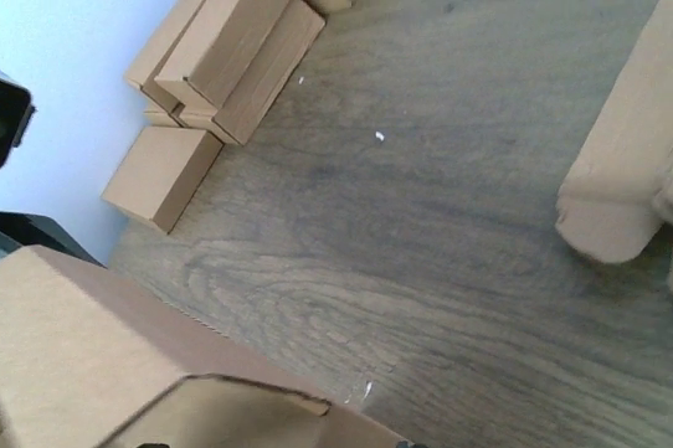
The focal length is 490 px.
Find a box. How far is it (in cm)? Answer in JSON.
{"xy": [157, 179], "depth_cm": 63.3}
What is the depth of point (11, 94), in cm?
20.9
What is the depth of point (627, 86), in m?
0.299
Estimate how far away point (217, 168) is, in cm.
60.9
